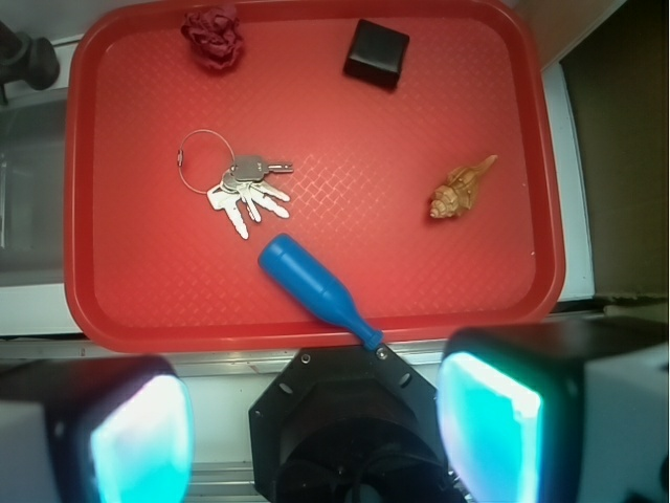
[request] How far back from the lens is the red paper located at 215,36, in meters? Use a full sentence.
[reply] In this image, the depth of the red paper located at 215,36 is roughly 0.281 m.
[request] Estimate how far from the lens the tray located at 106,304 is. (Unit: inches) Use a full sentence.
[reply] The distance from the camera to the tray located at 106,304 is 11.3 in.
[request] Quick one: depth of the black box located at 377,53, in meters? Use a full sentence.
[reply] The depth of the black box located at 377,53 is 0.288 m.
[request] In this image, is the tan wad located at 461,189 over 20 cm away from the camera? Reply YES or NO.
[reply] YES
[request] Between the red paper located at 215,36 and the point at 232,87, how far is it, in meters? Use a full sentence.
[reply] A straight line from the point at 232,87 to the red paper located at 215,36 would be 0.043 m long.
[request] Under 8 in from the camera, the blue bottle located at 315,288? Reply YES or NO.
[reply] NO
